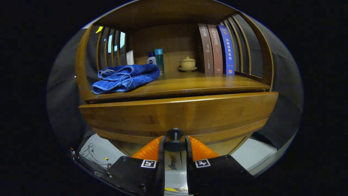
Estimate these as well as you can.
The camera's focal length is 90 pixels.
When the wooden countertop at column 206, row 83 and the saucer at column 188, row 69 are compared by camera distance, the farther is the saucer.
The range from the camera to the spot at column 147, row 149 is 0.090 m.
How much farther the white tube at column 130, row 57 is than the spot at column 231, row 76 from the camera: 0.087 m.
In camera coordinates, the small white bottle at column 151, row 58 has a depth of 0.366 m.
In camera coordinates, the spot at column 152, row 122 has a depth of 0.127 m.
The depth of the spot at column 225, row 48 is 0.232 m.
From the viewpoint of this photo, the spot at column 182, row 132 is 0.129 m away.
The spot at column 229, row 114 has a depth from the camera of 0.121 m.
